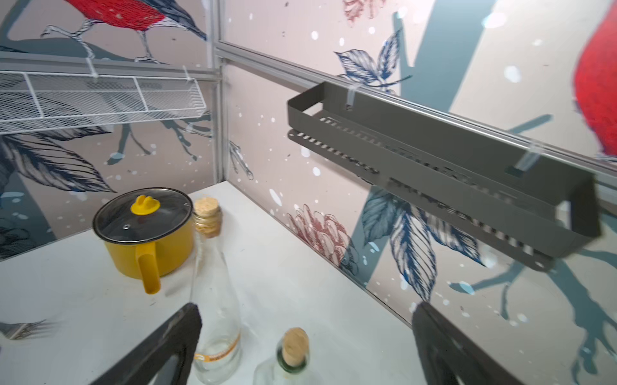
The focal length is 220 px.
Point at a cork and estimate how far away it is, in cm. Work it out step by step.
Location: (296, 338)
Edge pixels: (282, 347), (308, 347)
Apparent span = 308 - 282 = 26 px
Actual span: about 2.2 cm
Distance = focal length * actual span / apparent span = 220 * 2.2 / 26 = 18.6 cm
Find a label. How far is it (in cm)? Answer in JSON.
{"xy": [209, 358], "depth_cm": 29.9}
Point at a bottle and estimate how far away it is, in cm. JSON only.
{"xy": [213, 294], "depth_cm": 25.6}
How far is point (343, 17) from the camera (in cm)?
43.1
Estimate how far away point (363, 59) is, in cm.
43.2
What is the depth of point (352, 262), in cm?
60.1
